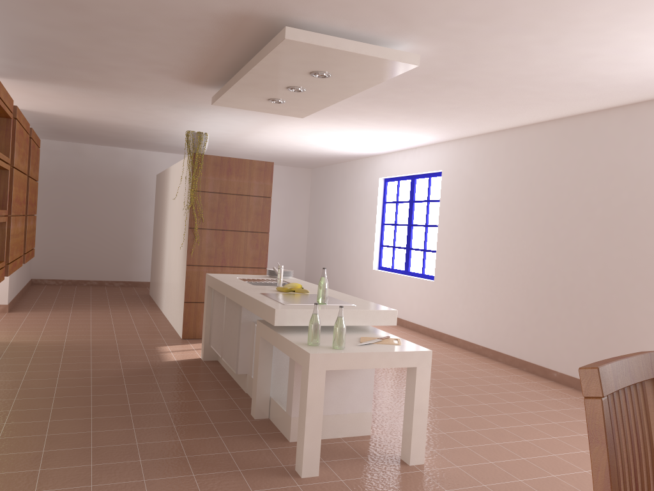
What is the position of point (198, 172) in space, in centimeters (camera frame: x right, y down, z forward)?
(-138, -78, 607)

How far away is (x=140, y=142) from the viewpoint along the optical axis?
30.5 feet

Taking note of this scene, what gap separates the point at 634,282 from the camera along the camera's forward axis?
4.63 m

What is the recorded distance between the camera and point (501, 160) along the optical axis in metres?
6.22

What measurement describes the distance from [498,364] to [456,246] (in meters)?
1.58

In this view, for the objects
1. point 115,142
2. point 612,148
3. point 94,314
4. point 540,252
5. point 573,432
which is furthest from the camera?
point 115,142

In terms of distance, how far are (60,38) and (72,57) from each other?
19.4 inches

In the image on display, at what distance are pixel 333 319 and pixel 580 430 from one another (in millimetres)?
1992

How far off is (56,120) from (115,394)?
16.3 ft

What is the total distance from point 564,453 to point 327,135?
4896 mm

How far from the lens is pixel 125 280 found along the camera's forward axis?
1032 centimetres

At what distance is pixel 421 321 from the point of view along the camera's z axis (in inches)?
296

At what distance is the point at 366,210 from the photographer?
30.2ft

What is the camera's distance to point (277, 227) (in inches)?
448

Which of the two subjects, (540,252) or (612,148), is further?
(540,252)

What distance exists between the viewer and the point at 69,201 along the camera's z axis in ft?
32.5

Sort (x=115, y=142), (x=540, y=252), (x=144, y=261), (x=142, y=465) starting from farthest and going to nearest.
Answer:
(x=144, y=261)
(x=115, y=142)
(x=540, y=252)
(x=142, y=465)

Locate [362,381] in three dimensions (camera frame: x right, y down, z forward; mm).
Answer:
(222, 852, 3555)

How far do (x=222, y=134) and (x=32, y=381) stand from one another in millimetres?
4490

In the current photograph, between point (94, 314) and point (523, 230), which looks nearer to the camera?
point (523, 230)

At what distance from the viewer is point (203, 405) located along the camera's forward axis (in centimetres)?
395

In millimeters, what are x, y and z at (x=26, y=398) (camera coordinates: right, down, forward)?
(-2042, 1040, 3849)

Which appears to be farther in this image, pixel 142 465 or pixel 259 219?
pixel 259 219
